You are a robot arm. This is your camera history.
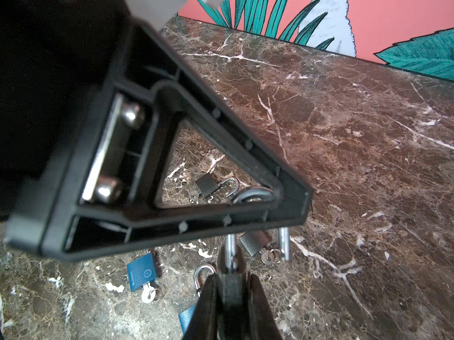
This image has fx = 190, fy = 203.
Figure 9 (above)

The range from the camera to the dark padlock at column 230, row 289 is 7.6 cm.
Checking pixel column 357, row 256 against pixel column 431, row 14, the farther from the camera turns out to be pixel column 431, row 14.
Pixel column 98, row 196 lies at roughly 5.2 cm from the camera.
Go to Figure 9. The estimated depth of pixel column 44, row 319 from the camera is 26.6 cm.
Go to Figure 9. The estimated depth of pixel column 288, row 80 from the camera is 39.8 cm.
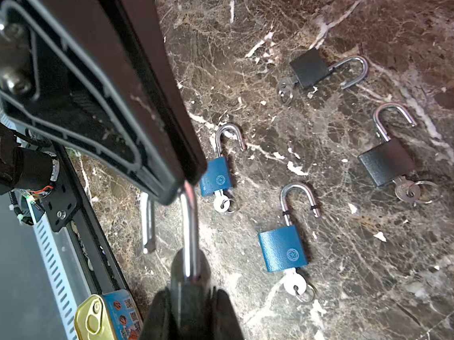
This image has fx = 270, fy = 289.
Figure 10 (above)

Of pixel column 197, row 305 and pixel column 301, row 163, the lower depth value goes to pixel column 197, row 305.
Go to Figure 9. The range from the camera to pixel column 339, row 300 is 21.6 cm.
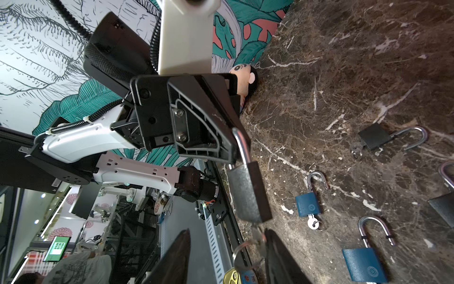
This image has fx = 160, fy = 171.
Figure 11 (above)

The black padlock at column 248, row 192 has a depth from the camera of 8.3 cm.
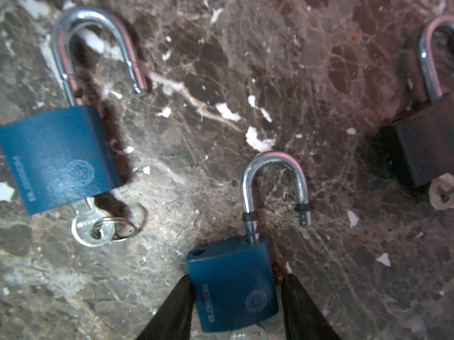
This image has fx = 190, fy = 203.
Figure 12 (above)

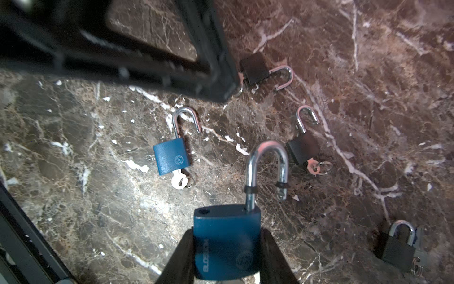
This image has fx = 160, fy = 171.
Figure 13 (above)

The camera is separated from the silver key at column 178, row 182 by 19.3 cm.
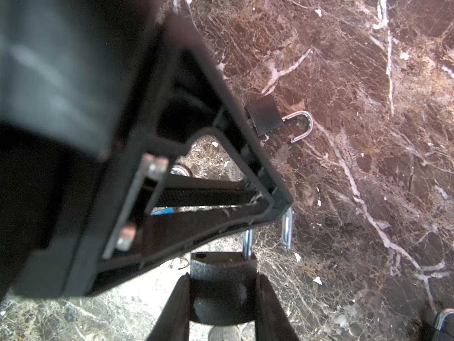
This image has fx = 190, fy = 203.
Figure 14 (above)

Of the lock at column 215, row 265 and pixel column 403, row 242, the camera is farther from pixel column 403, row 242.
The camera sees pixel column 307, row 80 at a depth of 20.7 cm.
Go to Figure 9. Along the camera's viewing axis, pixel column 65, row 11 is 3.9 cm out.
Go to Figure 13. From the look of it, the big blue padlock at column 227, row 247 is 8.3 cm from the camera.
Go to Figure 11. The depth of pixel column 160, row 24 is 13.3 cm.
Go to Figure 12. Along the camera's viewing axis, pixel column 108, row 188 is 8.3 cm out.
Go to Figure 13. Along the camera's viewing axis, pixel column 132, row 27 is 21.8 cm out.
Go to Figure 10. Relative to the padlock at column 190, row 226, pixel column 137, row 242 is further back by 27.0 cm.
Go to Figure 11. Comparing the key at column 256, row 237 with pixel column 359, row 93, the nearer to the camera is the key at column 256, row 237.
